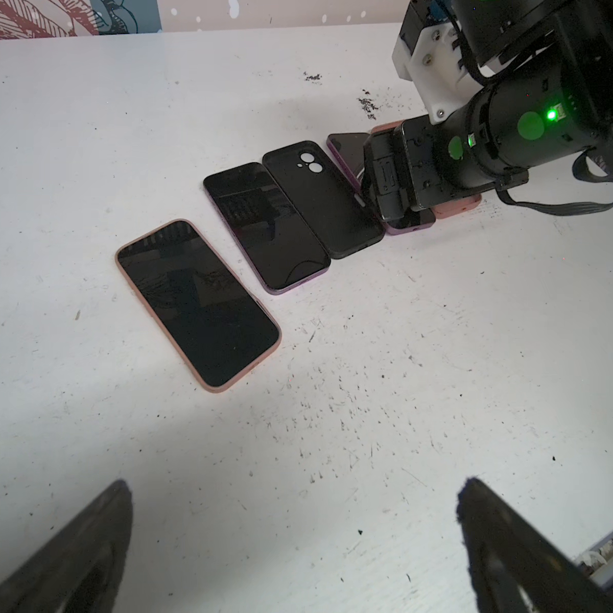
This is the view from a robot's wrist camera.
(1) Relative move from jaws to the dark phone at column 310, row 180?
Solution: right: 1.0 inches, up: 1.0 inches and forward: 13.3 inches
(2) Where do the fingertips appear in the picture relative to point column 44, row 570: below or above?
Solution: above
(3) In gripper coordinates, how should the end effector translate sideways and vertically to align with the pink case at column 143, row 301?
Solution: left: 4.6 inches and down: 1.5 inches
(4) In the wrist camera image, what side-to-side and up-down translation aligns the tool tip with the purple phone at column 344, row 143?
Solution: right: 2.7 inches and up: 2.2 inches
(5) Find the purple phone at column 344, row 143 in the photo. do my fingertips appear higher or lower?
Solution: lower
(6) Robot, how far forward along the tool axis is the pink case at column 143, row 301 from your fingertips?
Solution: 7.4 inches
